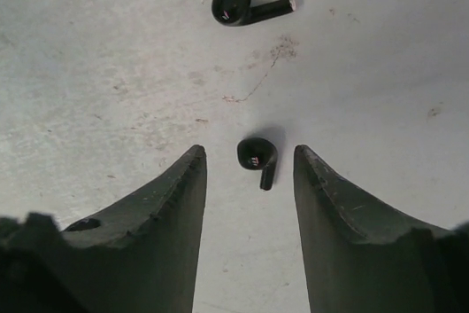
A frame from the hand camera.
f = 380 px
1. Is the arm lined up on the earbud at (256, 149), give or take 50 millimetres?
yep
